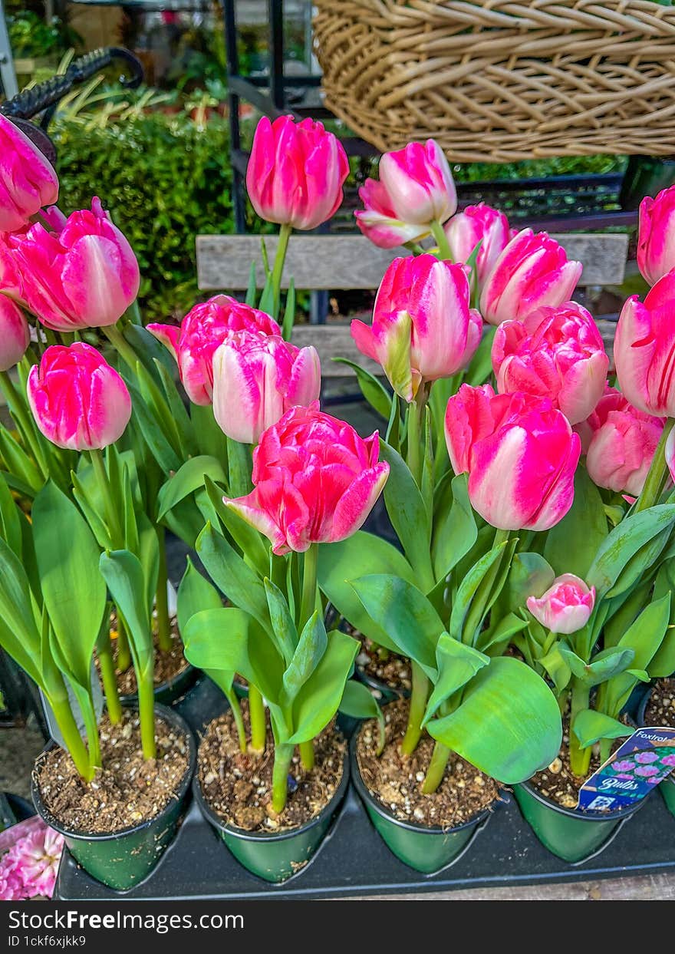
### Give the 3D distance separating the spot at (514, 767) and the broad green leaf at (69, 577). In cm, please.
Roughly 33.9 cm.

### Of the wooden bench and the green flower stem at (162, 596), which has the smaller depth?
The green flower stem is nearer.

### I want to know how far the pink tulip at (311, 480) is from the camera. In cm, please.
About 53.7 cm.

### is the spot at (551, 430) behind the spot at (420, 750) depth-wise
no

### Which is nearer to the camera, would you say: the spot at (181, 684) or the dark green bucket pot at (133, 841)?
The dark green bucket pot at (133, 841) is closest.

